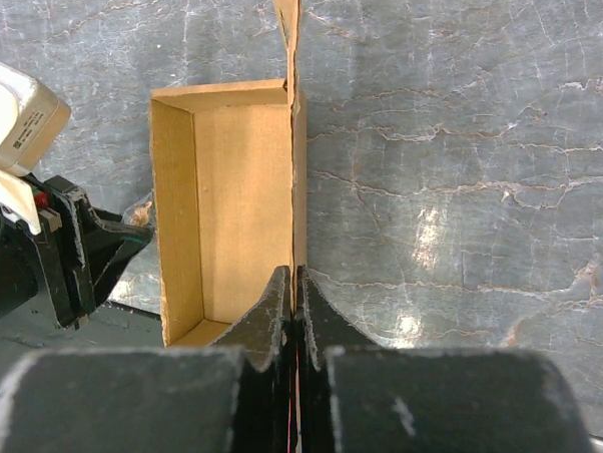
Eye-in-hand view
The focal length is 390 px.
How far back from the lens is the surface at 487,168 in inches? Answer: 10.5 inches
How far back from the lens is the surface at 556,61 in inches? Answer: 9.9 inches
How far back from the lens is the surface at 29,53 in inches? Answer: 13.2 inches
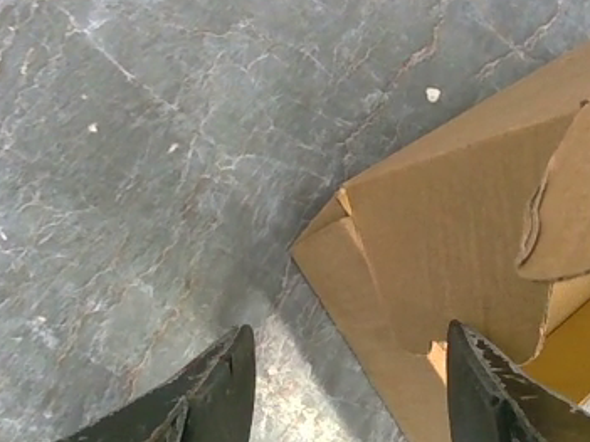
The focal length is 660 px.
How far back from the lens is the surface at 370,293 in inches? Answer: 7.9 inches
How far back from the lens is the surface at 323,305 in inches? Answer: 9.2 inches
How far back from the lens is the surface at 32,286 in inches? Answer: 8.1 inches
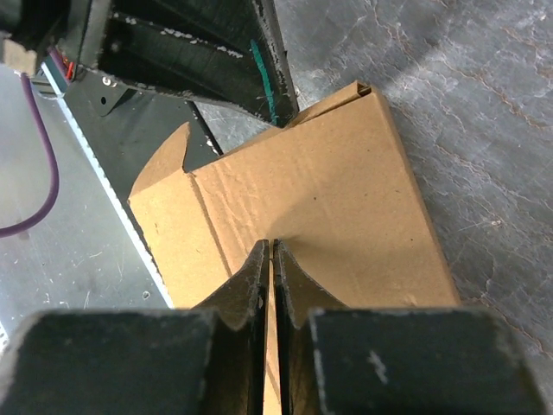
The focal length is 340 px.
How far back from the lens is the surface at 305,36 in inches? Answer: 7.8 inches
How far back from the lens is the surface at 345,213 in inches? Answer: 5.7 inches
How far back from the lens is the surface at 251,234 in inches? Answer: 6.2 inches
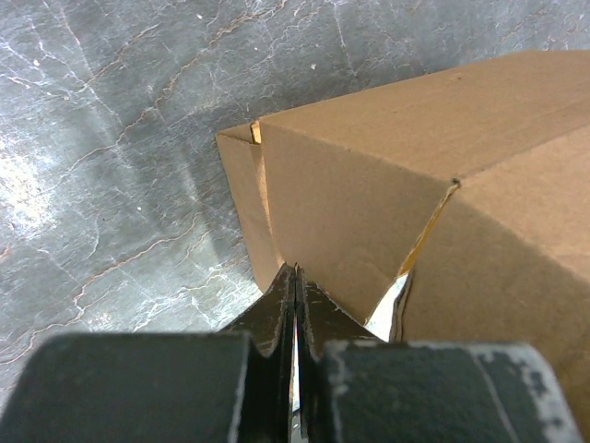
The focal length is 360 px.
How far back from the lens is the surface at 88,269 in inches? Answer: 6.6 inches
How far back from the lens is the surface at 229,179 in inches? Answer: 7.3 inches
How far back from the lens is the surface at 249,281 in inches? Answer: 8.4 inches
